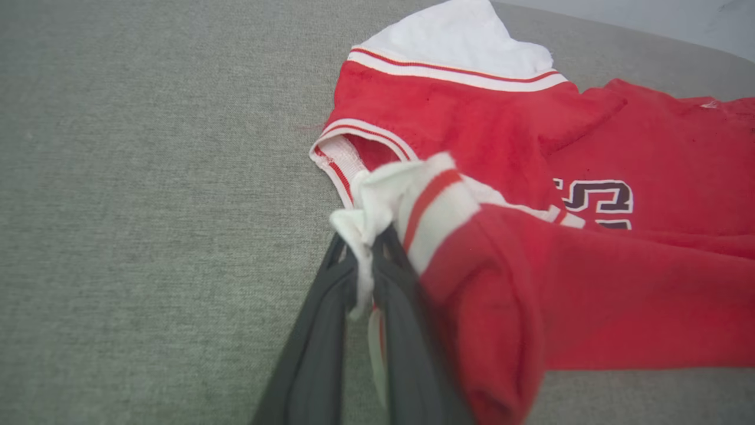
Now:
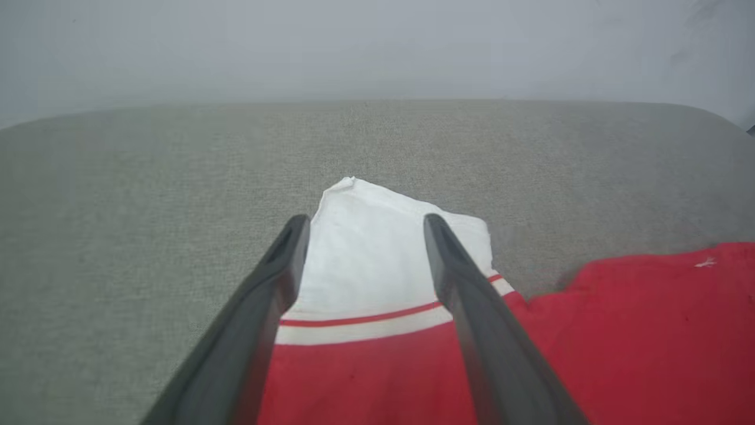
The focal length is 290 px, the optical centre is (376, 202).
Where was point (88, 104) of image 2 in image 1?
out of view
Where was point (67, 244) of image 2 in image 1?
[109, 57]
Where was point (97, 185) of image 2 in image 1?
[138, 14]
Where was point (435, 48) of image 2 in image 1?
out of view
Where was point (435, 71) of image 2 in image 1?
out of view
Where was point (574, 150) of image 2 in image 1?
[637, 55]
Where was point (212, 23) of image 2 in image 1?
out of view
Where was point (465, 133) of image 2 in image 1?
[526, 21]
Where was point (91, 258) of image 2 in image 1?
[137, 70]
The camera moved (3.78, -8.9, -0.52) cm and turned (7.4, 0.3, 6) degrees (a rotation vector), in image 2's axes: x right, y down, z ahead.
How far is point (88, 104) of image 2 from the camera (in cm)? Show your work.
Match in image 1: out of view, so can't triangulate
Estimated depth: about 47.1 cm
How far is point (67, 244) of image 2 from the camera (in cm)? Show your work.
Match in image 1: (109, 57)
Lens distortion: too large to triangulate
Estimated depth: about 21.0 cm
